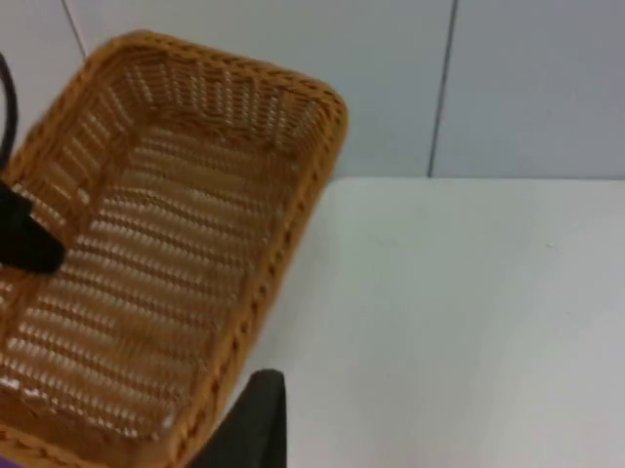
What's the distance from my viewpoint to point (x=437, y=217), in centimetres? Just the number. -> 72.1
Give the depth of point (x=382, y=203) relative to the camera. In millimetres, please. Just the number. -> 740
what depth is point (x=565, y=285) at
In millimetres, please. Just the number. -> 650
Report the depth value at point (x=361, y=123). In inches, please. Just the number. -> 28.1
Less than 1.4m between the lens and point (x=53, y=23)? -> Yes
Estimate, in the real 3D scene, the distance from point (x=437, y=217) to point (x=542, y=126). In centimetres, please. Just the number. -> 15.7
